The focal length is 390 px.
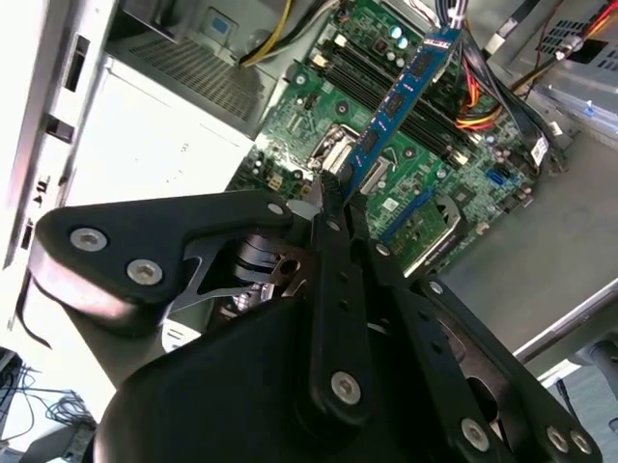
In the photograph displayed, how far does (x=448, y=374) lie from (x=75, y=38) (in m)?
0.198

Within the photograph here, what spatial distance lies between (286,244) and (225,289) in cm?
2.2

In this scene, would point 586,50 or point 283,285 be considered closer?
point 283,285

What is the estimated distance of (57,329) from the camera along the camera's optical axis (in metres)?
0.071

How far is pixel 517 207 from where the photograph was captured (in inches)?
14.53

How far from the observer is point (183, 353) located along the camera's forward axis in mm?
64

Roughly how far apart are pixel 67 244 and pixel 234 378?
0.039 meters

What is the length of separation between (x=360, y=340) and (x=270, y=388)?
0.80 inches

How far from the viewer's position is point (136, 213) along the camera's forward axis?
0.085 metres

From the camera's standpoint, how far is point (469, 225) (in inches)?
15.13

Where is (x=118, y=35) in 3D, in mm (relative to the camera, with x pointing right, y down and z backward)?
(-95, -98, -191)

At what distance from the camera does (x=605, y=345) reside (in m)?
0.480

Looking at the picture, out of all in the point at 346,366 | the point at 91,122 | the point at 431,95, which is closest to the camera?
the point at 346,366

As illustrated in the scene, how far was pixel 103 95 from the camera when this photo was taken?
0.627 feet

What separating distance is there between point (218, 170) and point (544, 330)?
25.2 cm

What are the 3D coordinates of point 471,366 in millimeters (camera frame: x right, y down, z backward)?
(43, 36, -100)

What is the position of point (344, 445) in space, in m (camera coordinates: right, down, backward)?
(0.006, 0.035, -0.061)

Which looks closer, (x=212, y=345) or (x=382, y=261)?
(x=212, y=345)

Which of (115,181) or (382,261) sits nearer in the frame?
(382,261)

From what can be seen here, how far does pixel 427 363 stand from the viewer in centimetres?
7.8

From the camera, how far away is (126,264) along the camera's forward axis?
7.1 cm

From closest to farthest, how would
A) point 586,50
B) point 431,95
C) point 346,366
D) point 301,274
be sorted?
point 346,366 → point 301,274 → point 586,50 → point 431,95

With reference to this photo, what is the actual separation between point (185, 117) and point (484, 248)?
316 millimetres
